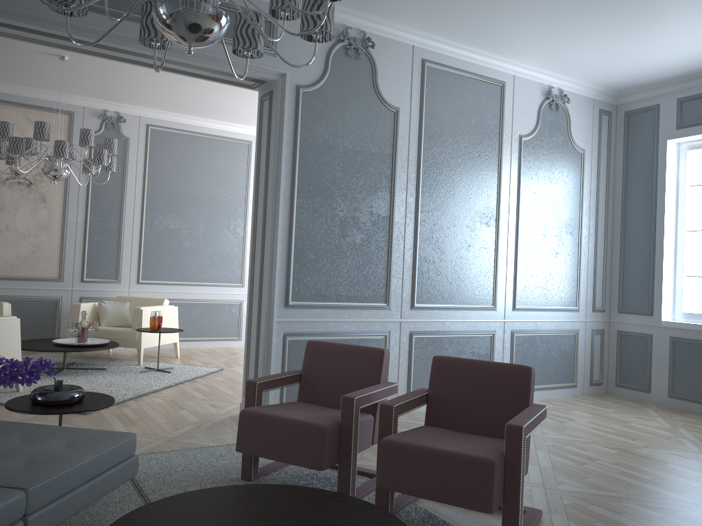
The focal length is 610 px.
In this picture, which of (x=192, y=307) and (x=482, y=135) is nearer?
(x=482, y=135)

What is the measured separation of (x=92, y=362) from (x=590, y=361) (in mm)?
4617

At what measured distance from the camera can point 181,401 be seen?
437cm

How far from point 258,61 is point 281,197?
859 mm

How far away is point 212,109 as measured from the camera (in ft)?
22.4

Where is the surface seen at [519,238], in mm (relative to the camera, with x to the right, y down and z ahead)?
(1384, -118, 4978)

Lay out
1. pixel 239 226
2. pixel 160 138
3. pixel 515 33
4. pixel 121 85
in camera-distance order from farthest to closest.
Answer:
pixel 239 226 > pixel 160 138 > pixel 121 85 > pixel 515 33

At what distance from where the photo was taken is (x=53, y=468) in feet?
5.84

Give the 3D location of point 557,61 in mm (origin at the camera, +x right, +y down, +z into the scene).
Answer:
(1647, -1519, 4843)

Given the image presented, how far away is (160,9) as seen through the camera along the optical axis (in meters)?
1.78

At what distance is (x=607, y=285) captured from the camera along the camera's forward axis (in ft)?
18.2

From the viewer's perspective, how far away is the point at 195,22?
178 cm

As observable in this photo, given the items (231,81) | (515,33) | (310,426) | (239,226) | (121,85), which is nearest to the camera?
(310,426)

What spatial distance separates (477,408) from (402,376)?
1775mm

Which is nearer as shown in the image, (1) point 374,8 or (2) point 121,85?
(1) point 374,8

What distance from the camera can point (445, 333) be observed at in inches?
179

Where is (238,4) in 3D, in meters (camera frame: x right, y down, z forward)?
(-0.69, -1.52, 3.73)

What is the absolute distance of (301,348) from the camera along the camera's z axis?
3942 millimetres

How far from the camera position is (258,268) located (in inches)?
156

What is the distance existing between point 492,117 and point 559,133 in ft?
2.59

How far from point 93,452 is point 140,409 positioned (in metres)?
2.24

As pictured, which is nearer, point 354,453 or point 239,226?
point 354,453

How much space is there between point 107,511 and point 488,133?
373 centimetres
